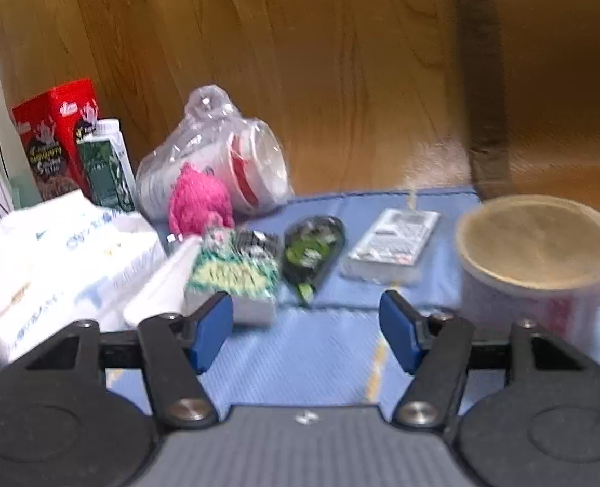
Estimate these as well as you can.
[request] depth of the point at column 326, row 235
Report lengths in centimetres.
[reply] about 29.3 centimetres
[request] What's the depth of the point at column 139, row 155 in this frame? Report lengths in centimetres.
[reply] about 50.8 centimetres
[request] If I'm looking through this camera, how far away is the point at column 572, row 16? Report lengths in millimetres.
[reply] about 251 millimetres
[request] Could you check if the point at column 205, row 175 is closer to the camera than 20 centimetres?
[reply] nope
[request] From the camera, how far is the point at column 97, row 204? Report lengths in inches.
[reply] about 15.7 inches
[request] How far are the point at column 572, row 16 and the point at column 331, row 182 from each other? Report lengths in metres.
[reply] about 0.311 metres
